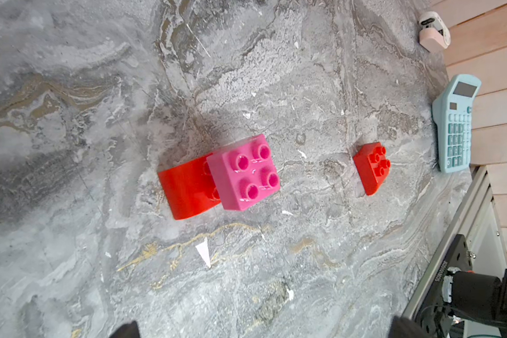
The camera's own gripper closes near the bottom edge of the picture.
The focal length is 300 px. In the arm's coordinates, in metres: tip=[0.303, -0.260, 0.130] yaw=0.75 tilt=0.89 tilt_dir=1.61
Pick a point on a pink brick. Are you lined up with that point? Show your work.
Pink brick: at (242, 166)
Spot straight below the gripper: (148, 277)
Offset right in the image ≈ 0.028 m
Offset up in the image ≈ 0.059 m
Image right, in the arm's axes = (cos(yaw), sin(yaw)) = (cos(0.75), sin(0.75)) = (0.732, 0.682)
Image up, in the arm's axes = (-sin(yaw), cos(yaw)) = (-0.682, 0.732)
Move = offset right * image right + offset up * image up = 0.028 * (0.732, 0.682) + 0.059 * (-0.682, 0.732) = (-0.020, 0.062) m
New position = tip + move = (0.303, -0.260) + (-0.020, 0.062) = (0.283, -0.198) m
Length of the move = sqrt((-0.020)^2 + 0.062^2) = 0.065 m
Lined up (within 0.02 m)? 0.065 >= 0.02, so no
